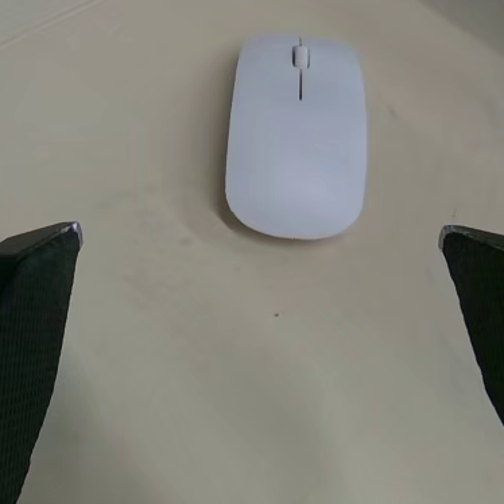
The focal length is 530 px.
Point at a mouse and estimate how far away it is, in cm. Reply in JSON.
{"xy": [298, 135], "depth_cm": 22.3}
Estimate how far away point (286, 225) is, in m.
0.203
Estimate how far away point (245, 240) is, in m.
0.209
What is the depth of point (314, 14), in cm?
29.3
